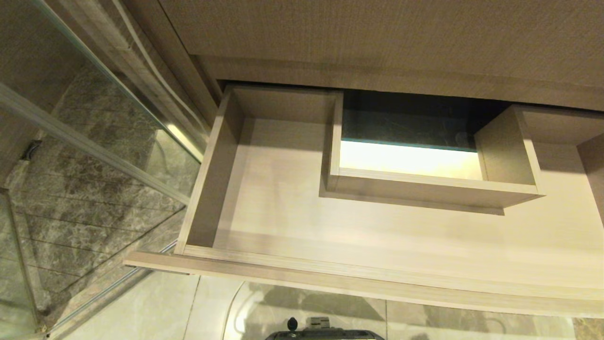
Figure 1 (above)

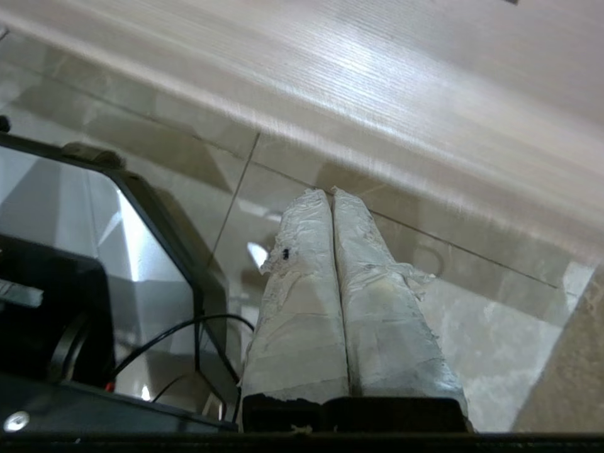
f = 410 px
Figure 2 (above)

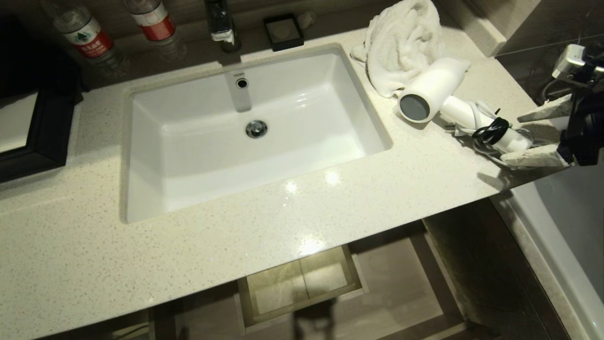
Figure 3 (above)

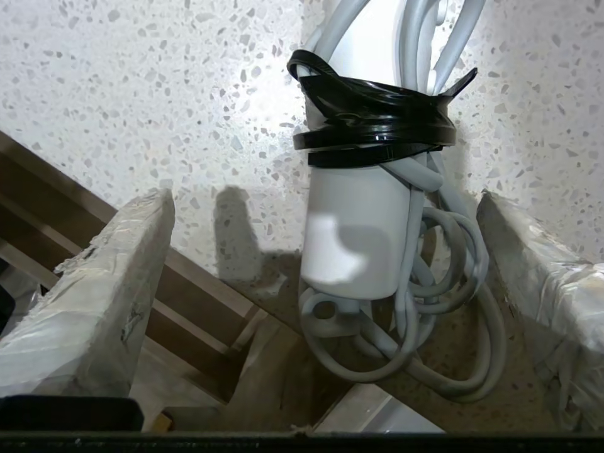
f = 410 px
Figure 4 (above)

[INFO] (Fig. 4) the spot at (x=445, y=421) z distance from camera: 196 mm
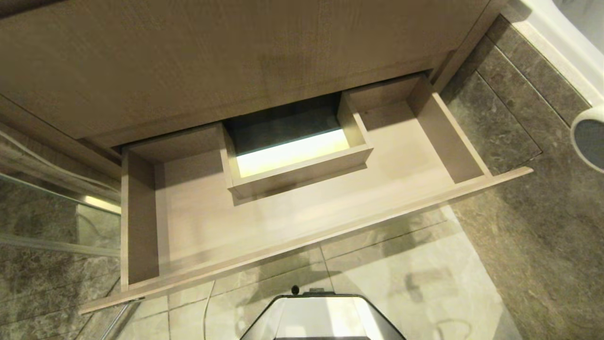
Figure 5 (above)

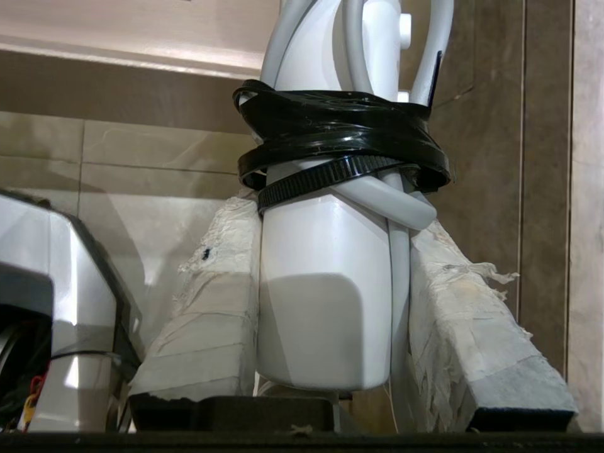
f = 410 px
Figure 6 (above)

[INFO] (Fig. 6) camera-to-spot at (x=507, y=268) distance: 448 mm
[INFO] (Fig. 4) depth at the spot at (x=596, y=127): 170 mm
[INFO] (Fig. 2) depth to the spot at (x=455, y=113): 364 mm
